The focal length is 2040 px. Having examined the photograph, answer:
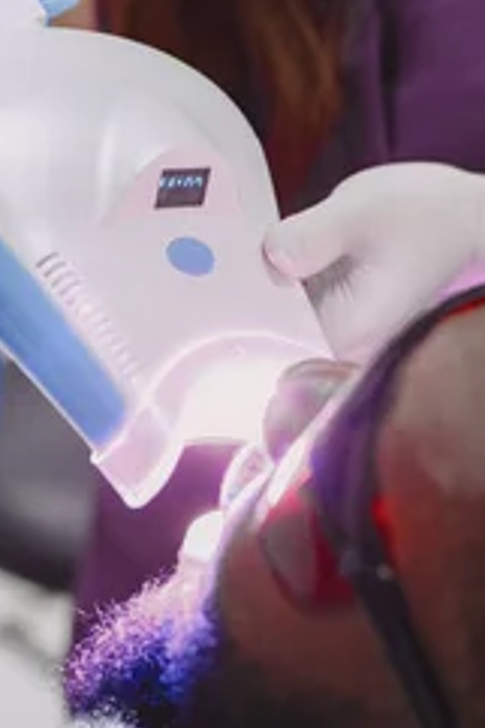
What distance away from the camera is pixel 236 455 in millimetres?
761

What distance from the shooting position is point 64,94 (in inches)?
29.7

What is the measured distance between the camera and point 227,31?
46.0 inches

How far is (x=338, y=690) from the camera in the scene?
682 mm

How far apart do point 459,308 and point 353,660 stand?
13cm

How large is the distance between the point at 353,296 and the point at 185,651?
19 centimetres

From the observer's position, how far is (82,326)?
2.37 ft

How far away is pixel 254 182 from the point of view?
793 millimetres

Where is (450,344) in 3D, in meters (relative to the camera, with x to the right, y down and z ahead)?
(0.07, -0.01, 0.69)

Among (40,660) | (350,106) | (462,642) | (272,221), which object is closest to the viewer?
(462,642)

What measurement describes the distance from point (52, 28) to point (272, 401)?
18cm

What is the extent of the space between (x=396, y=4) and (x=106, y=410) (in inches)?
18.7

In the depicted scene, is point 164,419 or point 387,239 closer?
point 164,419

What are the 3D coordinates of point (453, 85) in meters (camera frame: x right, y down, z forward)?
(0.11, -0.15, 1.11)

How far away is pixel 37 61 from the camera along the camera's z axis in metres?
0.77

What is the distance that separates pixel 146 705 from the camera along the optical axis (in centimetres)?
76

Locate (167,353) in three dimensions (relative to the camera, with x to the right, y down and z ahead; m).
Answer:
(-0.03, 0.00, 0.72)

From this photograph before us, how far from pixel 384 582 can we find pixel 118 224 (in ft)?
0.55

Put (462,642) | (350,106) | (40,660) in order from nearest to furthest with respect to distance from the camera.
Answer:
(462,642) < (350,106) < (40,660)

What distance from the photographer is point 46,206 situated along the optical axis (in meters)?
0.73

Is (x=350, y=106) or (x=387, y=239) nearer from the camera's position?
(x=387, y=239)

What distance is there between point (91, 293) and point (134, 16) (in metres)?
0.49

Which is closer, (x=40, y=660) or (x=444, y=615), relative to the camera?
(x=444, y=615)
